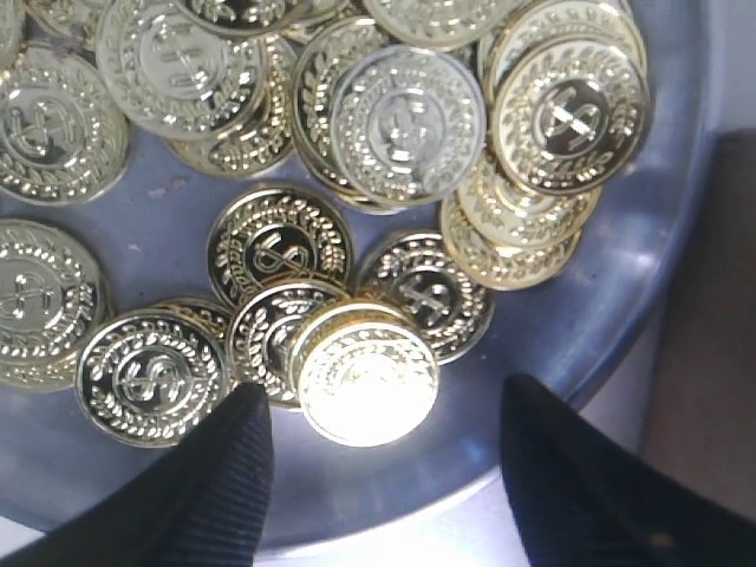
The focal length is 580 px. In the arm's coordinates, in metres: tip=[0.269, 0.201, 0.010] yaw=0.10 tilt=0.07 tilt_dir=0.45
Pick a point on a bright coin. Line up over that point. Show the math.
Bright coin: pixel (367, 383)
Going straight down, the gripper lands at: (376, 374)
Offset right in the image ≈ -0.002 m
Offset up in the image ≈ -0.003 m
Image right, in the arm's axes = (cos(yaw), sin(yaw)) = (cos(0.10), sin(0.10)) = (0.995, 0.100)
Image up, in the arm's axes = (-sin(yaw), cos(yaw)) = (-0.100, 0.995)
Move = offset right · image right + offset up · image up = -0.002 · (0.995, 0.100) + (-0.003) · (-0.100, 0.995) = (-0.002, -0.003) m
New position = tip + move = (0.269, 0.201) + (-0.002, -0.003) = (0.267, 0.198) m
Length of the move = √((-0.002)² + (-0.003)²) = 0.004 m
Lined up already (within 0.02 m)? 0.004 < 0.02, so yes
